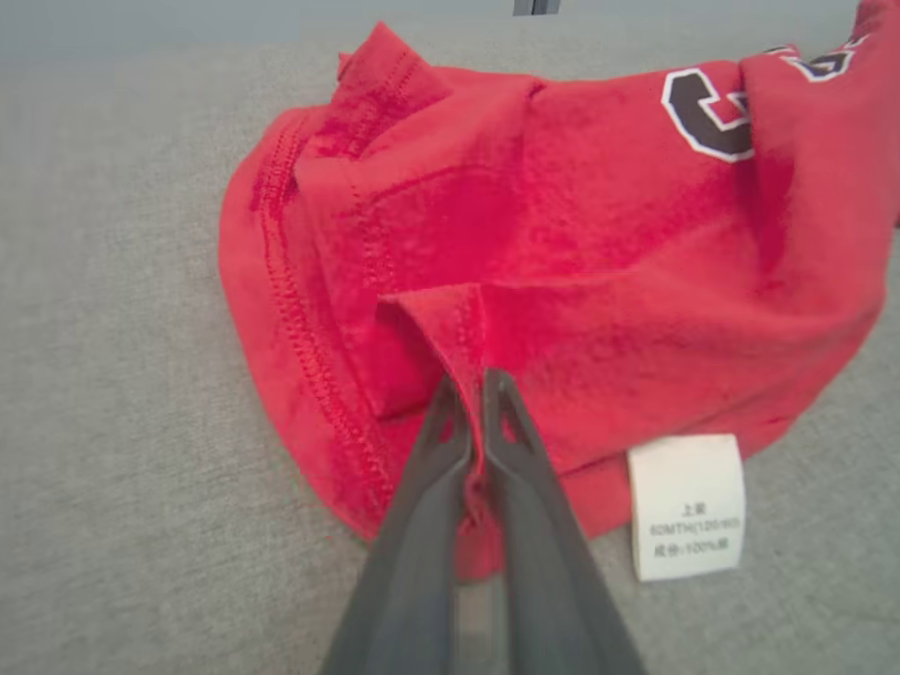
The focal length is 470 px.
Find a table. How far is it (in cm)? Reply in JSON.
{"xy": [13, 365], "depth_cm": 12.0}
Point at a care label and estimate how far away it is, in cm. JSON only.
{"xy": [688, 506], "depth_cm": 10.9}
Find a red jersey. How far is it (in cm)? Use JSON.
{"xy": [620, 220], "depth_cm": 15.3}
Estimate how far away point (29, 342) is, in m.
0.124
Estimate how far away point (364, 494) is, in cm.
10.5
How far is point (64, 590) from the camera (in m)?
0.094
